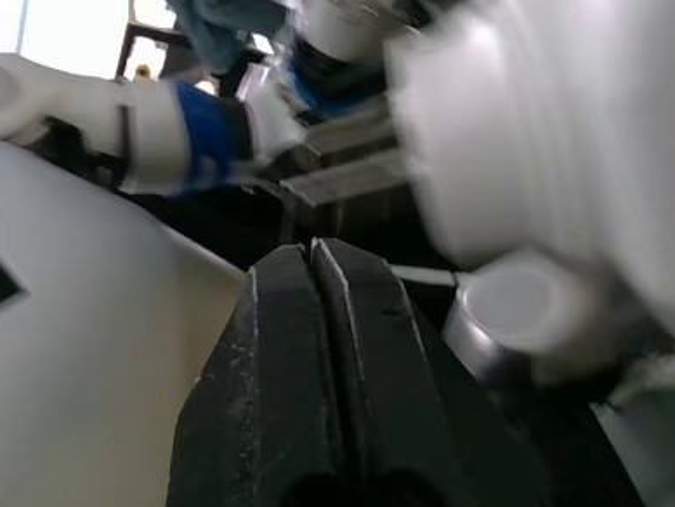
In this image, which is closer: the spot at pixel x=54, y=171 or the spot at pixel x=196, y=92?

I'd say the spot at pixel x=54, y=171.

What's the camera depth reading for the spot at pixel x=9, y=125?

It's 31.1 cm away.

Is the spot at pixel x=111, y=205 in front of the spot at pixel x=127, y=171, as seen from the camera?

Yes.

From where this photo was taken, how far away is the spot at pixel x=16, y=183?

Depth: 27.4 cm.

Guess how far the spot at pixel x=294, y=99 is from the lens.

It's roughly 36.5 cm from the lens.

